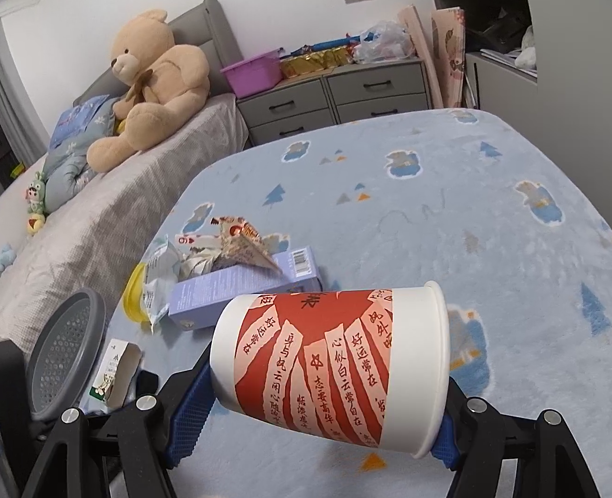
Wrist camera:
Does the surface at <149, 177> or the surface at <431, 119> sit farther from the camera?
surface at <149, 177>
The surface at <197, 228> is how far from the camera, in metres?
0.446
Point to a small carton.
<116, 375>
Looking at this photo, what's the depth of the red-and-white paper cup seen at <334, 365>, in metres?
0.080
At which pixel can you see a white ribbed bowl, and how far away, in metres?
not in view
